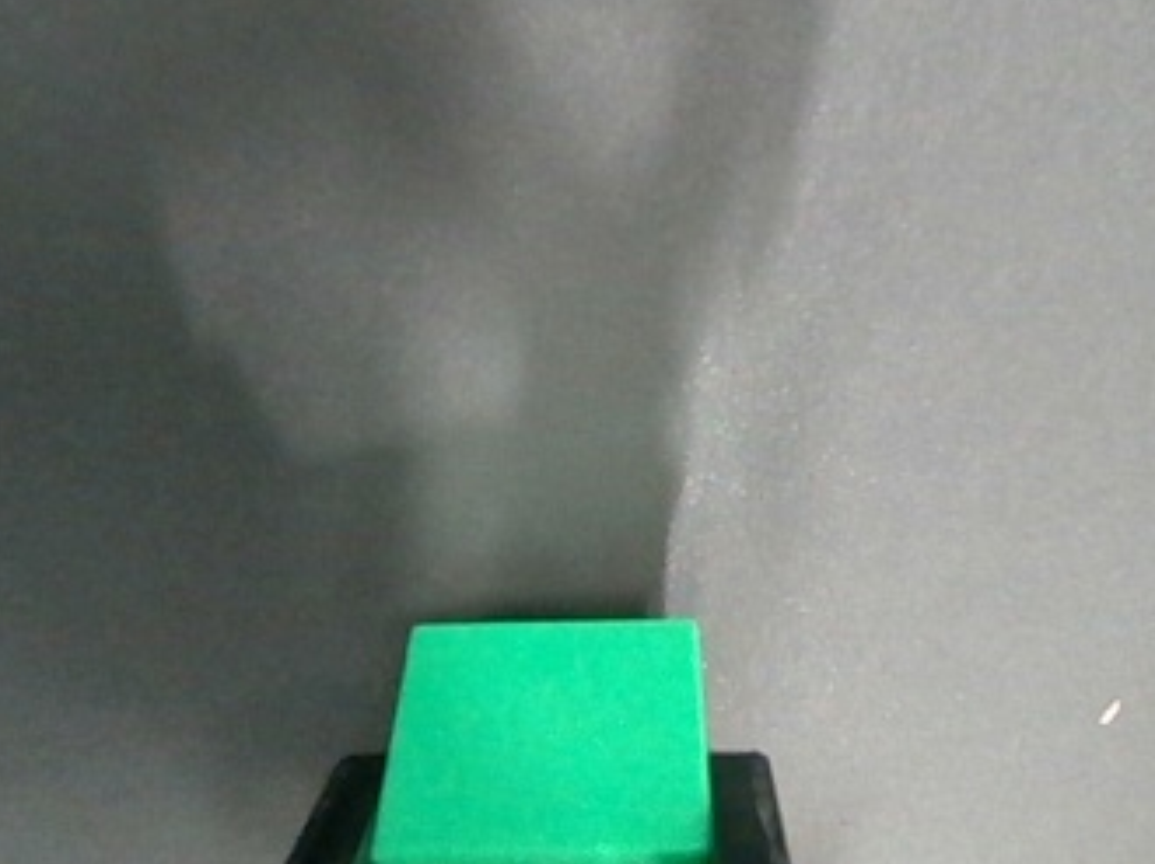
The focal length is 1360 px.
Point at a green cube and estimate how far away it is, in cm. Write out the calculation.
Position in the image: (540, 837)
Edge pixels: (375, 843), (707, 832)
Size in pixels = √((707 − 375)² + (843 − 832)²) = 332 px
True size ≈ 3.3 cm
Depth = focal length × true size ÷ size in pixels = 1360 × 3.3 ÷ 332 = 13.5 cm
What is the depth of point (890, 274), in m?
0.16
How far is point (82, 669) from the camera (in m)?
0.17
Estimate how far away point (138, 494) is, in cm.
16.0
